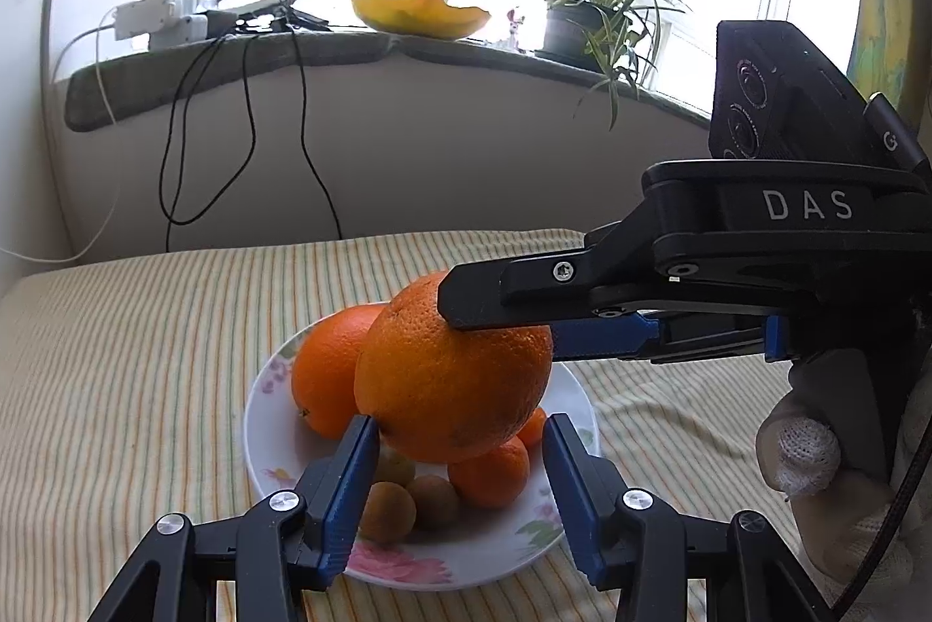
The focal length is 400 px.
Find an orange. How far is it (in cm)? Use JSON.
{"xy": [445, 393], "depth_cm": 10.5}
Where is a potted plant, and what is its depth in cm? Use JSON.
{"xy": [598, 27], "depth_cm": 40.3}
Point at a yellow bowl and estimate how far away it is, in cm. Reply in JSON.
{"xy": [423, 15], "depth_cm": 36.8}
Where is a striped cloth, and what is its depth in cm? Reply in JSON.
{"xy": [129, 417], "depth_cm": 17.9}
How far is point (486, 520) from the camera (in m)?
0.167
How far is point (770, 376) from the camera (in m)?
0.309
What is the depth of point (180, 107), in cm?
32.4
